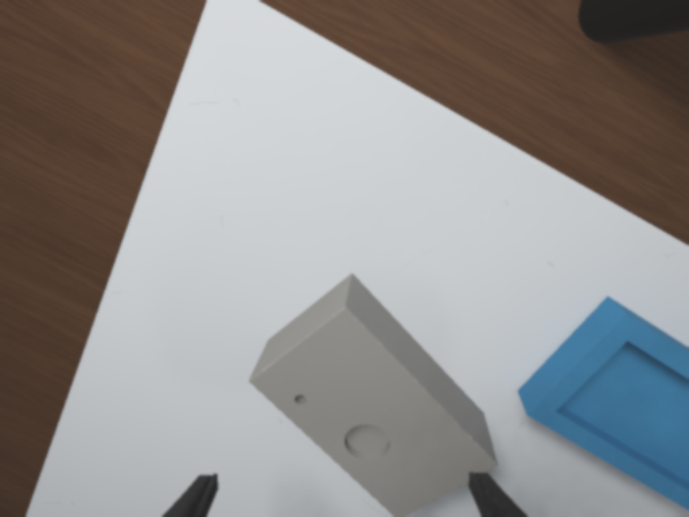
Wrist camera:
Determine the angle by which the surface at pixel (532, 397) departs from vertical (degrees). 1 deg.
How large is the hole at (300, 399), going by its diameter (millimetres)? 5 millimetres.
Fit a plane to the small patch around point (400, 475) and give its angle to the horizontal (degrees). 0 deg.
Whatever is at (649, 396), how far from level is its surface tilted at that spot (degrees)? 0 deg.
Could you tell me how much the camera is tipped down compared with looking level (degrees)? 68 deg.
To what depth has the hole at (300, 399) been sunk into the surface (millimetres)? 5 millimetres.
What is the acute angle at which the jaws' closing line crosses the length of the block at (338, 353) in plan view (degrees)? 48 deg.
